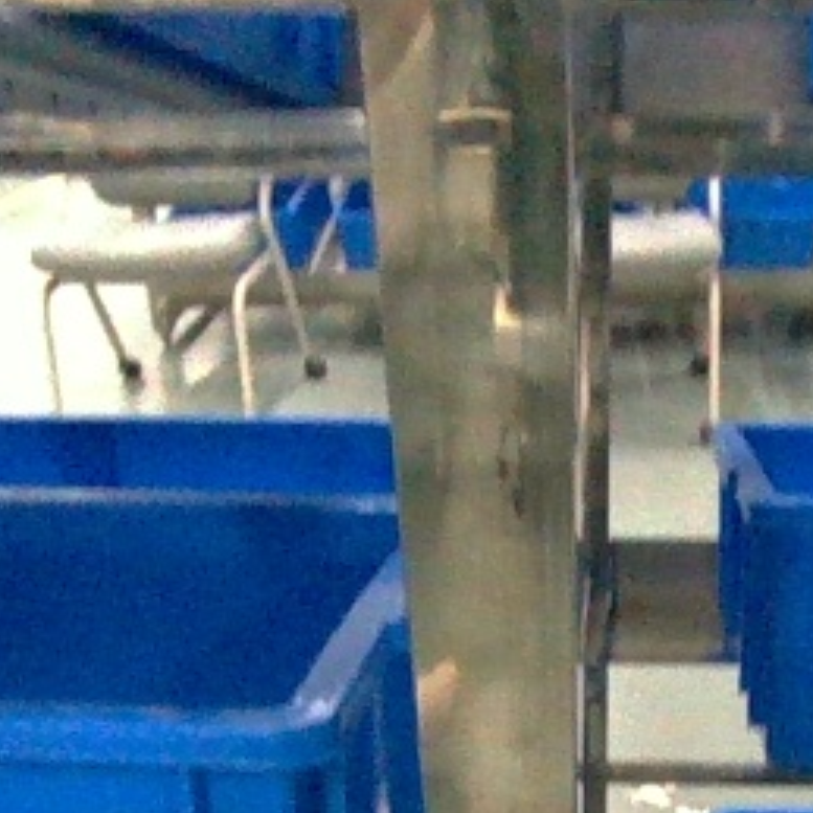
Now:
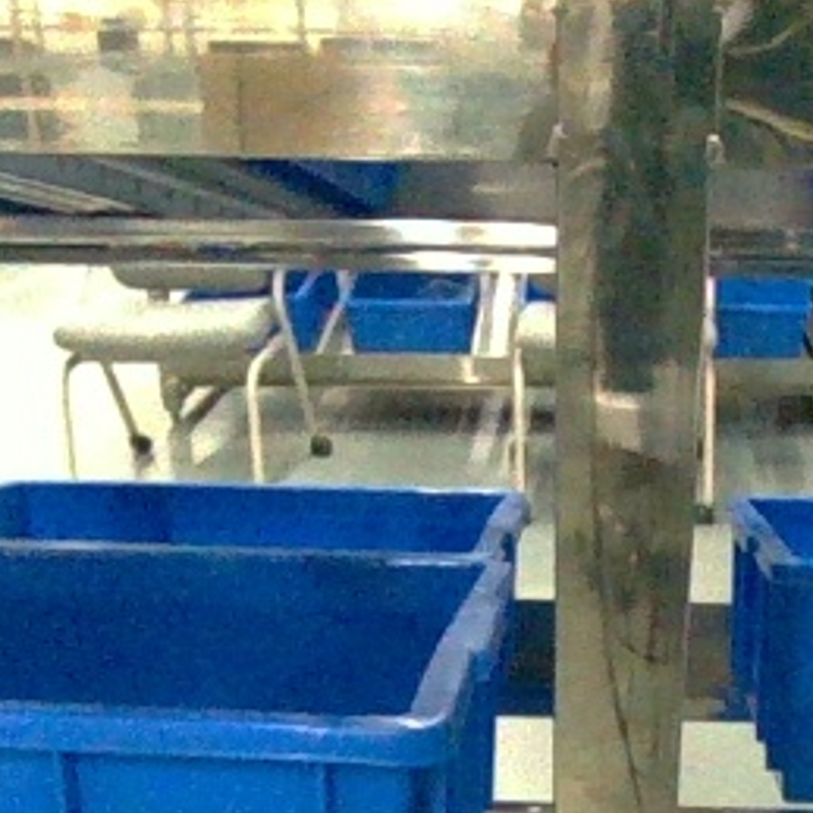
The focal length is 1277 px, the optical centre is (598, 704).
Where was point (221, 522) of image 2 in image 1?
[180, 460]
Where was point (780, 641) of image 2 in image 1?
[762, 588]
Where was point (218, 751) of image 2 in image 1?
[62, 755]
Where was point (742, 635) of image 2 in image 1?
[726, 577]
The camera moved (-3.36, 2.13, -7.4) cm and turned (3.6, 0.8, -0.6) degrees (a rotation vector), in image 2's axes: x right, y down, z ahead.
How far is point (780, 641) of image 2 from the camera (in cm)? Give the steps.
Match in image 1: (762, 588)
Lens distortion: small
With the camera's turn undone = (762, 588) rotated by (-3.6, -0.8, 0.6) degrees = (744, 670)
Parallax in x = 744 - 780 = -36 px
Pixels from centre = 744 - 598 = 146 px
Depth = (focal length * move right - pixels from centre * move ahead) / parallax = (1277 * (-3.36) - 146 * (-7.4)) / (-36) = (-4290.72 - (-1080.4)) / (-36) = -3210.32 / (-36) = 89.2 cm
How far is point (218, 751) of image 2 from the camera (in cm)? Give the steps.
Match in image 1: (62, 755)
Lens distortion: small
With the camera's turn undone = (62, 755) rotated by (-3.6, -0.8, 0.6) degrees = (38, 830)
Parallax in x = 38 - 218 = -180 px
Pixels from centre = 38 - 598 = -560 px
Depth = (focal length * move right - pixels from centre * move ahead) / parallax = (1277 * (-3.36) - (-560) * (-7.4)) / (-180) = (-4290.72 - 4144) / (-180) = -8434.72 / (-180) = 46.9 cm
